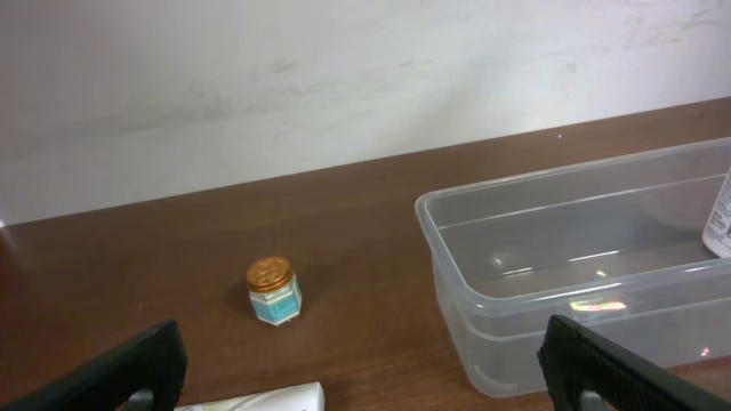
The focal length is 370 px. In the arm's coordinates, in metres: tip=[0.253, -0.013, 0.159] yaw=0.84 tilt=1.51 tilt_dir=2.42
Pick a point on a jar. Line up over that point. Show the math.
Jar: pixel (275, 295)
Where the gripper would land: below the image
Error right in the image ≈ -0.096 m
Error up in the image ≈ 0.170 m
Image right, in the arm's axes = (cos(yaw), sin(yaw)) = (cos(0.84), sin(0.84)) = (0.667, 0.745)
Image up, in the arm's axes = (-sin(yaw), cos(yaw)) = (-0.745, 0.667)
Move = error right * image right + error up * image up = -0.096 * (0.667, 0.745) + 0.170 * (-0.745, 0.667) = (-0.191, 0.042) m
Goal = tip + move = (0.253, -0.013) + (-0.191, 0.042) = (0.062, 0.029) m
Distance to move = sqrt((-0.191)^2 + 0.042^2) = 0.196 m
Already lined up (within 0.02 m)? 0.196 >= 0.02, so no
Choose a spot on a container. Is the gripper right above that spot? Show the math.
Container: pixel (569, 241)
Where the gripper would land: below the image
Error right in the image ≈ 0.167 m
Error up in the image ≈ 0.213 m
Image right, in the arm's axes = (cos(yaw), sin(yaw)) = (cos(0.84), sin(0.84)) = (0.667, 0.745)
Image up, in the arm's axes = (-sin(yaw), cos(yaw)) = (-0.745, 0.667)
Move = error right * image right + error up * image up = 0.167 * (0.667, 0.745) + 0.213 * (-0.745, 0.667) = (-0.047, 0.266) m
Goal = tip + move = (0.253, -0.013) + (-0.047, 0.266) = (0.206, 0.253) m
Distance to move = sqrt((-0.047)^2 + 0.266^2) = 0.270 m
Lined up (within 0.02 m)? 0.270 >= 0.02, so no
